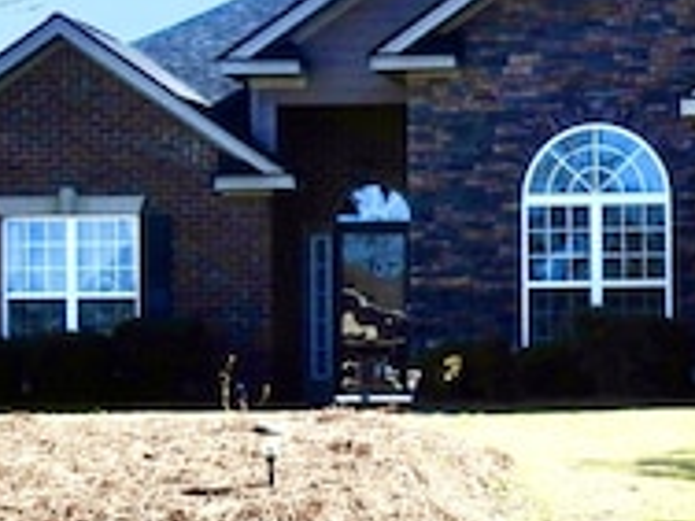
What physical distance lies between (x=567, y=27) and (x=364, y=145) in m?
4.20

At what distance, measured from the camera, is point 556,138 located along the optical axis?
24981 mm

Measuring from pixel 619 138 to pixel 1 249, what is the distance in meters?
7.40

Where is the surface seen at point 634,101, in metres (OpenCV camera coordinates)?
(3.08, -1.71, 24.82)

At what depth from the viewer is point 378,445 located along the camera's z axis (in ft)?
44.5

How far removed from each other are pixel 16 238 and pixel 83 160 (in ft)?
4.04

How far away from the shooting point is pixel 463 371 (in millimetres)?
24510

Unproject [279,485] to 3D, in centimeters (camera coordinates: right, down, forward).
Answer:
(-35, 118, 1239)

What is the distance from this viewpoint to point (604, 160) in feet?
82.0

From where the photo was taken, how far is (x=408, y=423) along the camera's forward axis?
1579 centimetres

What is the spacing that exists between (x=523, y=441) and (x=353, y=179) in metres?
11.9

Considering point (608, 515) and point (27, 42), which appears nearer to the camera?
point (608, 515)

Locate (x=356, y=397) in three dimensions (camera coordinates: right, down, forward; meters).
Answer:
(0.12, 1.65, 28.29)

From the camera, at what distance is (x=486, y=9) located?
25179 mm

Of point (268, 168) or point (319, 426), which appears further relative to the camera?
point (268, 168)

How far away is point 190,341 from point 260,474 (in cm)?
1361

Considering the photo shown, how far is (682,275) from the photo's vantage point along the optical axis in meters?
24.5

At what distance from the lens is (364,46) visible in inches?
1084

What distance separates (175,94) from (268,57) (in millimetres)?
1201

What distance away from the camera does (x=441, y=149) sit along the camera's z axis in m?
25.2
